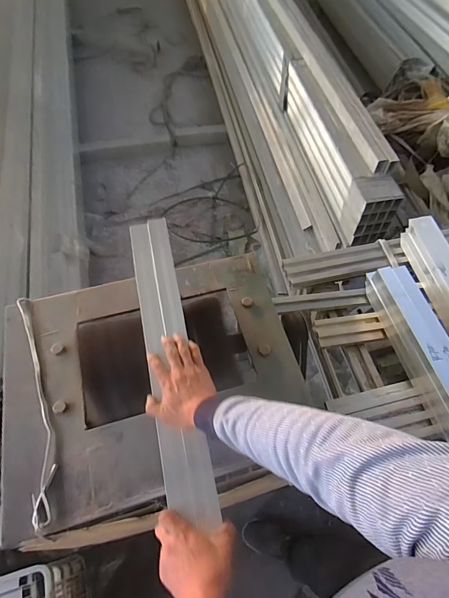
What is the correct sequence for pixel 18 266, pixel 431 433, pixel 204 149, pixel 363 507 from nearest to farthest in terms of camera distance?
pixel 363 507
pixel 431 433
pixel 18 266
pixel 204 149

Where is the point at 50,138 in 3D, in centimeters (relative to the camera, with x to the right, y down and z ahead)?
(-84.6, -77.8, 190.7)

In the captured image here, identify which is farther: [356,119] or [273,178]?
[273,178]

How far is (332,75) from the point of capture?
1.62m

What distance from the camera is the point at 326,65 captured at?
5.452 ft

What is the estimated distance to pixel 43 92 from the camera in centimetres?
206.5

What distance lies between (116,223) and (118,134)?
2.278ft

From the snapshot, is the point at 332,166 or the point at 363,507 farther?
the point at 332,166

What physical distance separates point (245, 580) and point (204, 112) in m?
2.48

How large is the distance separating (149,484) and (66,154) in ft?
5.97

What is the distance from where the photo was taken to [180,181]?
211.3 cm

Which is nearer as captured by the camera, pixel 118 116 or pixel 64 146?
pixel 64 146

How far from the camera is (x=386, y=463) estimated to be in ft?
0.94

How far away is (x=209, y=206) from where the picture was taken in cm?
200.5

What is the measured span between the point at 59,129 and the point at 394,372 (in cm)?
202.7

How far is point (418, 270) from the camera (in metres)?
1.03

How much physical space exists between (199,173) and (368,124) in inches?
39.80

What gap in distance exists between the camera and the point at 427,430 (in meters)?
0.79

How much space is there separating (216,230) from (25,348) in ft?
4.25

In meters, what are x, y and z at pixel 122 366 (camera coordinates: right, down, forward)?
(-0.194, 0.135, 0.685)

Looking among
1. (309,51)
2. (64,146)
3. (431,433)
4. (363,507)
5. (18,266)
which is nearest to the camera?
(363,507)

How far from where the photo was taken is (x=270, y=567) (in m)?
1.06

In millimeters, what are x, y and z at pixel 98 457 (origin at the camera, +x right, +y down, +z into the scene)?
(-230, 296, 642)
